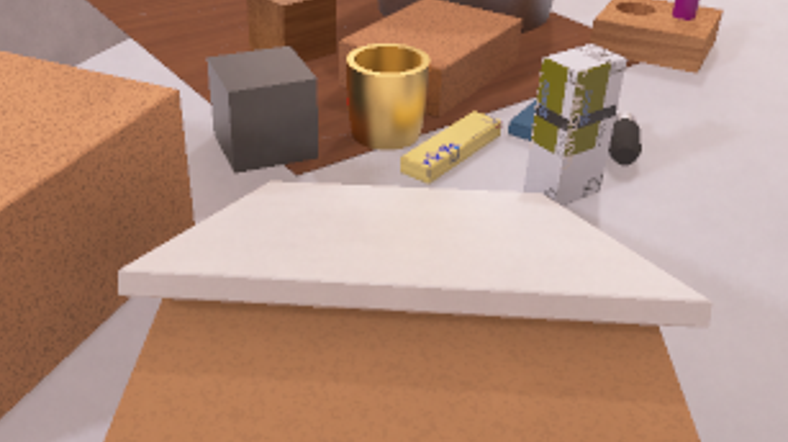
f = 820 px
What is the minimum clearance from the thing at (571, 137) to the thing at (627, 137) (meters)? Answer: 0.021
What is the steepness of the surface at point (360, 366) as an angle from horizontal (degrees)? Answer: 0
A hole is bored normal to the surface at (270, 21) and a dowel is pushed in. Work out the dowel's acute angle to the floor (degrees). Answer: 0
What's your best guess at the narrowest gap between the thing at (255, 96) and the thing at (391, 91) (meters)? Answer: 0.021
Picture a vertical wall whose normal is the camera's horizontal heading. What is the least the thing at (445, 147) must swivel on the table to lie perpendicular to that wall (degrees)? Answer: 36
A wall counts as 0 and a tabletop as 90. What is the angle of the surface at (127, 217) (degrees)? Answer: 0
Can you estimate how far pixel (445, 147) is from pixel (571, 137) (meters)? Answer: 0.067
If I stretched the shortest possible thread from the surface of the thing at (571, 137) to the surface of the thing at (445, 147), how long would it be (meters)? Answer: 0.036
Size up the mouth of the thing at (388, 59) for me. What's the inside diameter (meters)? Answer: 0.034
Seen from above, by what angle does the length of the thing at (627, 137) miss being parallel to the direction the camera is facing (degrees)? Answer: 11
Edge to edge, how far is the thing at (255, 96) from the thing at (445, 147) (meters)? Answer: 0.042
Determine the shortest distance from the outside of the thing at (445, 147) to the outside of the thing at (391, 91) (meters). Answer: 0.011
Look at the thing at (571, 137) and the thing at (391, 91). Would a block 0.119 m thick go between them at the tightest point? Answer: nope
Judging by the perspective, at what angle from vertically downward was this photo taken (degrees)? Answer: 56
